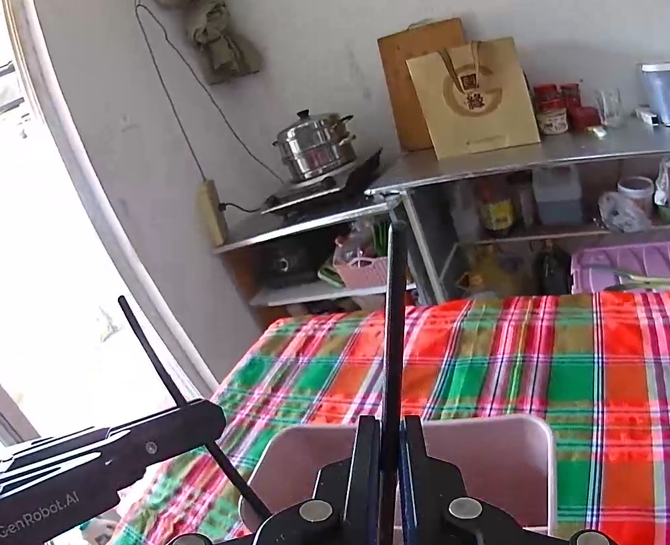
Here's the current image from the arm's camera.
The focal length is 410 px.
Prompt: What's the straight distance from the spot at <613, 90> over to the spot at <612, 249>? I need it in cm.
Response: 52.1 cm

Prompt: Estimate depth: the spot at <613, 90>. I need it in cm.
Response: 96.7 cm

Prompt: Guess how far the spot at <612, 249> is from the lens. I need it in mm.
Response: 1095 mm

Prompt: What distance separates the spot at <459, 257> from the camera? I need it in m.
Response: 1.427 m

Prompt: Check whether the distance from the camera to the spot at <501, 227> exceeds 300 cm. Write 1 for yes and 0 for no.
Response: 0

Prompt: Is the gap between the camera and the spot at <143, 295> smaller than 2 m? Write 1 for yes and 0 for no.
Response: 1

